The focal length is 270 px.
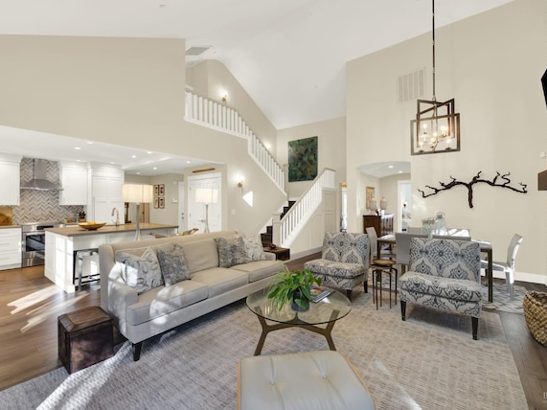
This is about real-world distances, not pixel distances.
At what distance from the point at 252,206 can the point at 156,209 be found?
4575 mm

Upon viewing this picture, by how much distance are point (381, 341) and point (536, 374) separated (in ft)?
3.89

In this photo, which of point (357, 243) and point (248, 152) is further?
point (248, 152)

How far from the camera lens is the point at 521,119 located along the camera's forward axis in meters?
4.97

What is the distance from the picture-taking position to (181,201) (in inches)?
371

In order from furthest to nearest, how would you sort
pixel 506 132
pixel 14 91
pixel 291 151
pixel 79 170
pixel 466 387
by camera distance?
pixel 291 151, pixel 79 170, pixel 506 132, pixel 14 91, pixel 466 387

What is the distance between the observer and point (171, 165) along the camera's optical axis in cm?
722

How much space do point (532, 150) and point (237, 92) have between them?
7.28 m

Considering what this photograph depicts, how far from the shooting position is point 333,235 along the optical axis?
443cm

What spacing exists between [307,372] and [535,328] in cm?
277

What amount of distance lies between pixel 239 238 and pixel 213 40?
4821 mm

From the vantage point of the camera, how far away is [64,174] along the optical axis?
6659 millimetres

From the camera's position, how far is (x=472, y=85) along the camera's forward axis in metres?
5.42

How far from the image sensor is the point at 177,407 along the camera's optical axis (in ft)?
6.11

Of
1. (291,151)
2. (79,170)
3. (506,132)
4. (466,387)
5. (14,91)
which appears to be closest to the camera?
(466,387)

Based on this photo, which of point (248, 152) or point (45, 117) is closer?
point (45, 117)

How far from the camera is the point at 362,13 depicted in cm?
568

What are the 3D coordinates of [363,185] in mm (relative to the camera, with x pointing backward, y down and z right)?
(-7353, -528, 2429)

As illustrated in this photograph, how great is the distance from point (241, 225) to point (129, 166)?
3.39 meters

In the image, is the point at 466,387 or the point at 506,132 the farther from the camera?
the point at 506,132

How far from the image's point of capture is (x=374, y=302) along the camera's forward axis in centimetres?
384

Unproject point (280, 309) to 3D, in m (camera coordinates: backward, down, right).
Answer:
(-2.50, 0.97, 0.06)

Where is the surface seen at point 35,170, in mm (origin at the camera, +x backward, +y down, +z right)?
(-6403, -834, -5687)
